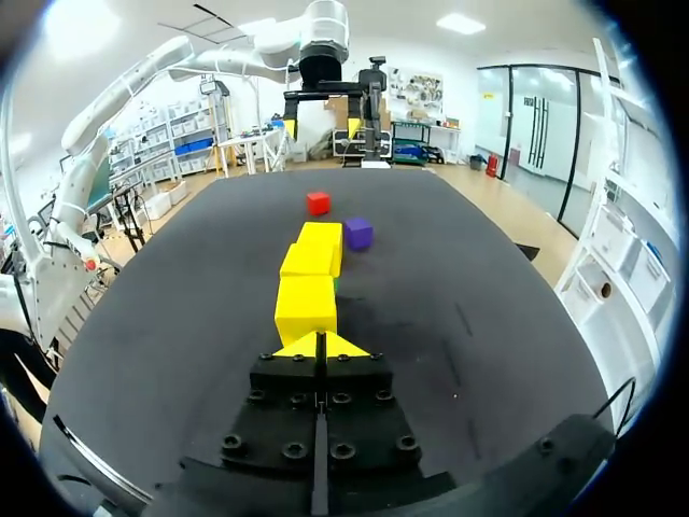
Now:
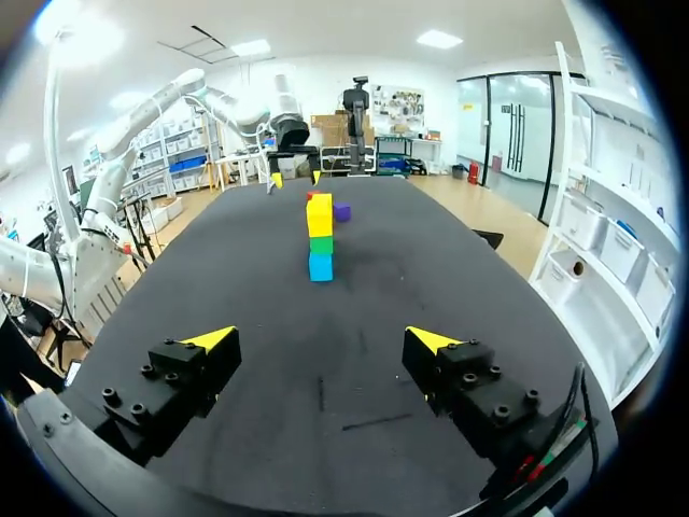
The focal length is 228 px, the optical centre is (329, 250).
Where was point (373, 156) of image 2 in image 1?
[388, 142]
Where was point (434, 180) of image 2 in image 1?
[452, 170]
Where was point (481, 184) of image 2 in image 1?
[500, 178]
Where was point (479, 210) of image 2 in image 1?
[498, 206]
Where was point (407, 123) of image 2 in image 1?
[425, 109]
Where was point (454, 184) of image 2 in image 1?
[473, 176]
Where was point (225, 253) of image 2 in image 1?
[174, 303]
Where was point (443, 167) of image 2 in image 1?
[460, 157]
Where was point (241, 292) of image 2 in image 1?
[183, 397]
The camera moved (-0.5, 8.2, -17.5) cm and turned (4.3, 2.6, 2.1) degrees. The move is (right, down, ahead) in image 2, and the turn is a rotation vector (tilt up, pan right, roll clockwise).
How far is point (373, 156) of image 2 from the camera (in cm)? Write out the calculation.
Match in image 1: (388, 142)
Lens distortion: too large to triangulate
Depth ≈ 379.3 cm
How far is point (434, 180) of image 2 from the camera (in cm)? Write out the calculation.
Match in image 1: (452, 170)
Lens distortion: too large to triangulate
Depth ≈ 384.1 cm
